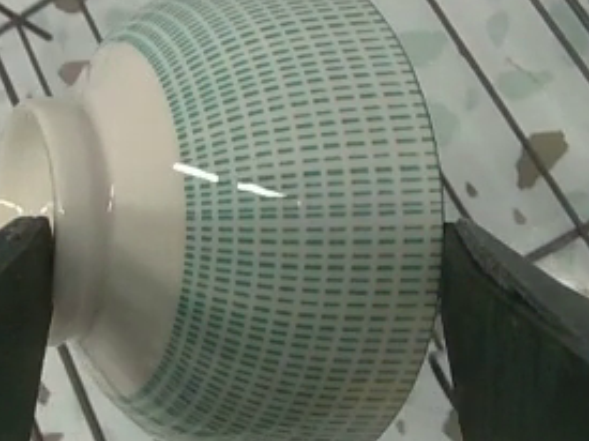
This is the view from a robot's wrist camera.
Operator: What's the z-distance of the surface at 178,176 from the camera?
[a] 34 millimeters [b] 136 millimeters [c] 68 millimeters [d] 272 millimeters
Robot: b
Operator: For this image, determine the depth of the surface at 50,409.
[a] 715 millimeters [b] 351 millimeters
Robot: b
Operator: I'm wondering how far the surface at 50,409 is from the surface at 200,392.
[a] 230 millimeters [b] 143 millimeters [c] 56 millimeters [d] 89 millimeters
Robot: a
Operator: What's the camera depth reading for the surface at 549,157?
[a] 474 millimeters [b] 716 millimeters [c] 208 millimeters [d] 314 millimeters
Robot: d
